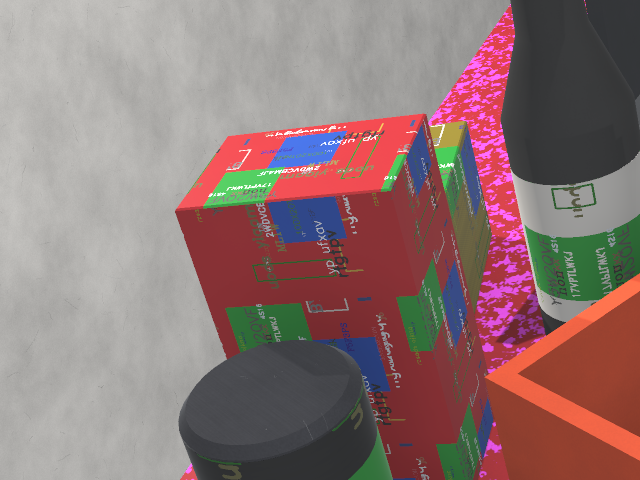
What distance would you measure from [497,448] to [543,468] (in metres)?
0.082

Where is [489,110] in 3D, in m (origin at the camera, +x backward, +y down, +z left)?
(-0.949, -0.092, -0.121)

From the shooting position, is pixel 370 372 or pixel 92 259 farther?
pixel 92 259

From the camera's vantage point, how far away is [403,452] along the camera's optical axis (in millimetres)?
590

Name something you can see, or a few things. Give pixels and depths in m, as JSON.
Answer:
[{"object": "box", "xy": [350, 275], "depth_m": 0.547}]

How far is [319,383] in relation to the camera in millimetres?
510

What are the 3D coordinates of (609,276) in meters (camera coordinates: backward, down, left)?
(-0.606, 0.017, -0.132)

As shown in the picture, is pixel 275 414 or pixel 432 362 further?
pixel 432 362

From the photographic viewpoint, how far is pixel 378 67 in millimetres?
1418

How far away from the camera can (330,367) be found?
0.517 metres

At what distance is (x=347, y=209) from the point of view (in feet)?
1.738

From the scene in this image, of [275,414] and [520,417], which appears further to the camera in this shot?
[520,417]

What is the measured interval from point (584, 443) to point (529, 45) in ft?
0.572

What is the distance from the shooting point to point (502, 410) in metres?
0.547

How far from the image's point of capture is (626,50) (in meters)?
0.652

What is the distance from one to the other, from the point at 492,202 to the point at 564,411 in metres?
0.330

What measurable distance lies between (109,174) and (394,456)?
463mm

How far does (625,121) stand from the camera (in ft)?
1.901
